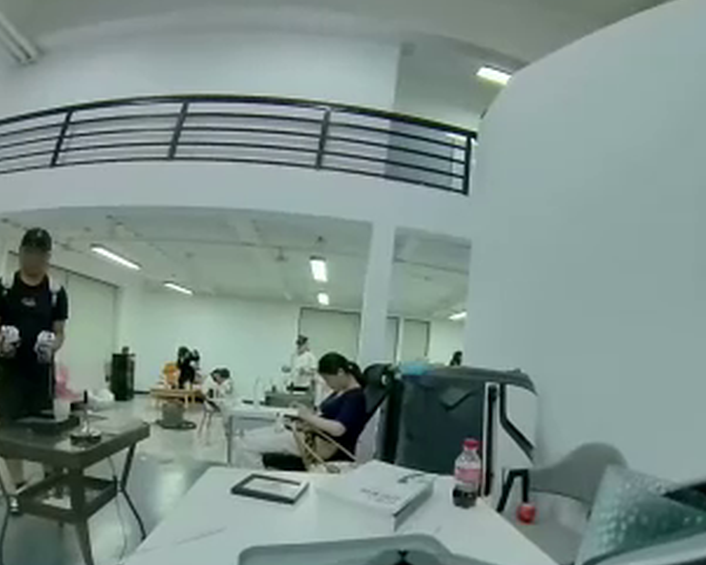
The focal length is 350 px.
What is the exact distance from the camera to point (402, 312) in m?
5.213

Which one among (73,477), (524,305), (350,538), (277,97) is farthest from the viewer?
(277,97)

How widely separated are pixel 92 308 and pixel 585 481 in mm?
7205

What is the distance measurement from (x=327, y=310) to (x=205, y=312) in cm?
217.0

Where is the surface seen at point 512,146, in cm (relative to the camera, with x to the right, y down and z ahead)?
(124.9, -115.7, 274.2)

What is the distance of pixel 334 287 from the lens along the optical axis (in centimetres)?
565.1

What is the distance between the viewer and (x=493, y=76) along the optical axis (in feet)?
14.995

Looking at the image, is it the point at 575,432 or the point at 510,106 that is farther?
the point at 510,106

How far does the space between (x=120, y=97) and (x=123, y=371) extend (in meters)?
4.393

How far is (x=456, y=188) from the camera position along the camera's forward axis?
3.622m

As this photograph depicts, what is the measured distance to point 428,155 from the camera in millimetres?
3651

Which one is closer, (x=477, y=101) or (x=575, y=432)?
(x=575, y=432)

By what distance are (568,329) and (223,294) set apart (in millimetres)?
5783

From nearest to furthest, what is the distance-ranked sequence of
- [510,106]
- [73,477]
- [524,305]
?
[73,477]
[524,305]
[510,106]

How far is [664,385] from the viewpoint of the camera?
0.994 meters

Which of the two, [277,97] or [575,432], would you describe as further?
[277,97]

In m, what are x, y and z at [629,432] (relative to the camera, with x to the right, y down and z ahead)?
(1.125, 0.554, 1.085)

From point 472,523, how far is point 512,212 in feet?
7.947

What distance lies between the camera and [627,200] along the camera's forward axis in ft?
4.635

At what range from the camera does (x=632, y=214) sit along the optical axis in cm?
137.2

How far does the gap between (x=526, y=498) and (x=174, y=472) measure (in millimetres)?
3021

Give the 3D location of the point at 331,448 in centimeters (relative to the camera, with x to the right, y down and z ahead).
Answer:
(-13.8, 94.4, 187.3)

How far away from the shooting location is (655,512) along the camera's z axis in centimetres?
8.0
